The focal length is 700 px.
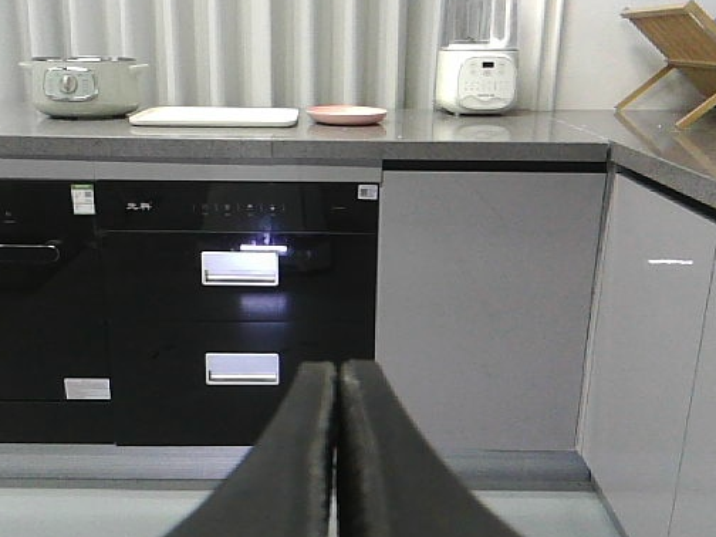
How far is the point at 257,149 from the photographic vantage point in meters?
1.369

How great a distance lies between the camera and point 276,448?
0.089m

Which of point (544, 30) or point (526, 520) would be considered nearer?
point (526, 520)

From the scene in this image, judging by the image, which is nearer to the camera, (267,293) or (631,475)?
(631,475)

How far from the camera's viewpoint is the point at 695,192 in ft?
3.559

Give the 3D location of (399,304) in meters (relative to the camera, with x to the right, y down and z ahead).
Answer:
(0.092, 0.079, 1.537)

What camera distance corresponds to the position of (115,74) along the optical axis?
1.601m

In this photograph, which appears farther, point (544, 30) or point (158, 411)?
point (544, 30)

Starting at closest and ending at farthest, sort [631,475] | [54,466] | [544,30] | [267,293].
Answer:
[631,475] → [267,293] → [54,466] → [544,30]

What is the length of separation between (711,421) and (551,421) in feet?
1.955

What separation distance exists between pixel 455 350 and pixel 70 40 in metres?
1.338

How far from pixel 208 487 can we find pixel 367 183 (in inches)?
32.81

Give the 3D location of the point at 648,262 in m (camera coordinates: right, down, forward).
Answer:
(0.511, -0.012, 1.261)

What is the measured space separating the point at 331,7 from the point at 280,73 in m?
0.226

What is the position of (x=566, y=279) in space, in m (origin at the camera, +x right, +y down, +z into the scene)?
(0.445, 0.022, 1.526)

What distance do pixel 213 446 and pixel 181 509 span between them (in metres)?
0.149

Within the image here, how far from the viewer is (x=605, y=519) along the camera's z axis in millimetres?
1595

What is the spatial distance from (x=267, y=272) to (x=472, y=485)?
709 millimetres

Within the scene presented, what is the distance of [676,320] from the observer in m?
1.166

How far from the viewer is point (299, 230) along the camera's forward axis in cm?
148.2

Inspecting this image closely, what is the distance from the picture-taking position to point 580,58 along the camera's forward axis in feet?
6.194

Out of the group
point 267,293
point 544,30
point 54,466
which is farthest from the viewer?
point 544,30

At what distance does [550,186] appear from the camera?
1.403m
